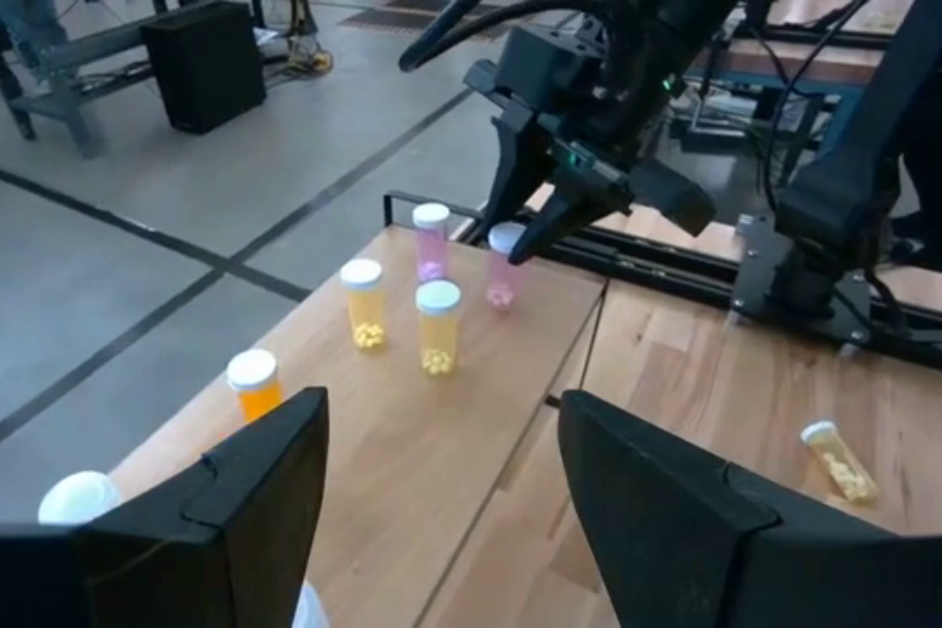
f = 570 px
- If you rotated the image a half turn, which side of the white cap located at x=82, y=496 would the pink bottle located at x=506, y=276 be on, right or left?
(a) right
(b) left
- (b)
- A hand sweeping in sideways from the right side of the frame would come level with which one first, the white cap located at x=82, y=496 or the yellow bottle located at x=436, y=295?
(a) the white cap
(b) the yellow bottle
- (b)
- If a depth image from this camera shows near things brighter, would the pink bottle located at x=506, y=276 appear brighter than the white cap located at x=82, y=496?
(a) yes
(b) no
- (b)
